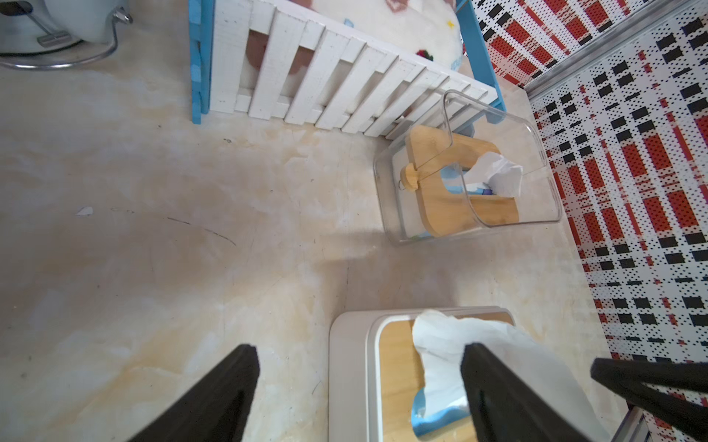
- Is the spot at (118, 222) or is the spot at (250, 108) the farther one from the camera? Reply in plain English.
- I'd go with the spot at (250, 108).
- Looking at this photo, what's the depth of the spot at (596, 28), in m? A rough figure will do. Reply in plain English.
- Approximately 0.54 m.
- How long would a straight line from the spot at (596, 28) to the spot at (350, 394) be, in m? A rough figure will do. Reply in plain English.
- Close to 0.82 m.
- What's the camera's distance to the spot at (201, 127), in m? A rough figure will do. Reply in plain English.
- About 0.20 m from the camera.
